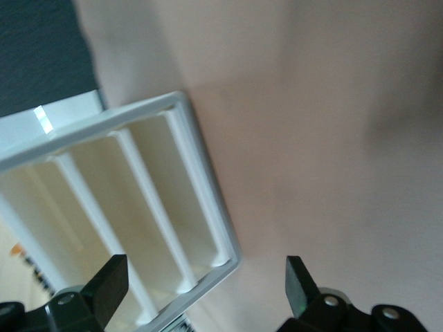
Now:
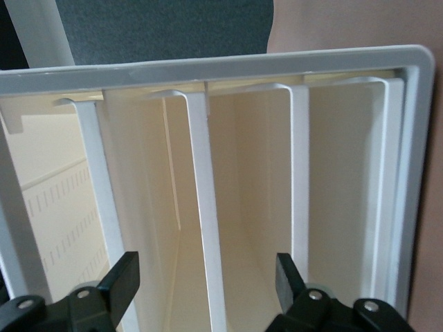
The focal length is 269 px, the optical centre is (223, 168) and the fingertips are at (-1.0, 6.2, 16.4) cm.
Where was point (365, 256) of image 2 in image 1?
[205, 216]
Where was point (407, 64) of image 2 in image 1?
[174, 101]
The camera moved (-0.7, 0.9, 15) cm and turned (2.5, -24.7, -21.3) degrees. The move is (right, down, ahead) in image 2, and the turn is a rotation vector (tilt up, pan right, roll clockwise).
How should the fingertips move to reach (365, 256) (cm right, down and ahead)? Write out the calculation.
In image 1: (205, 216)
Lens distortion: small
Corrected for the turn = (205, 216) rotated by (-2.5, 24.7, 21.3) degrees = (303, 243)
Shift in x = 303 - 365 = -62 px
Pixels from centre = 303 - 223 = 80 px
Depth = (focal length * move right - pixels from centre * move ahead) / shift = (269 * (-0.7) - 80 * 15) / (-62) = (-188.3 - 1200) / (-62) = -1388.3 / (-62) = 22.4 cm
Right of the camera = (x - centre x) * depth / focal length = (365 - 223) * 22.4 / 269 = 11.8 cm
Down from the camera = (y - centre y) * depth / focal length = (256 - 168) * 22.4 / 269 = 7.3 cm
Offset = (right, down, depth) - fingertips = (11.8, 7.3, 22.4) - (-1.0, 6.2, 16.4) = (12.8, 1.1, 6.0) cm
Between the fingers? no
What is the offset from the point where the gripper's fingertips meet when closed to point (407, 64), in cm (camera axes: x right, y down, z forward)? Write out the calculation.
In image 1: (174, 101)
Lens distortion: small
Corrected for the turn = (174, 101) rotated by (-2.5, 24.7, 21.3) degrees = (316, 120)
Shift in x = 316 - 407 = -91 px
Pixels from centre = 316 - 223 = 93 px
Depth = (focal length * move right - pixels from centre * move ahead) / shift = (269 * (-0.7) - 93 * 15) / (-91) = (-188.3 - 1395) / (-91) = -1583.3 / (-91) = 17.4 cm
Right of the camera: about 12.0 cm
Down from the camera: about -6.9 cm
Offset = (right, down, depth) - fingertips = (12.0, -6.9, 17.4) - (-1.0, 6.2, 16.4) = (13.0, -13.1, 1.0) cm
Between the fingers? no
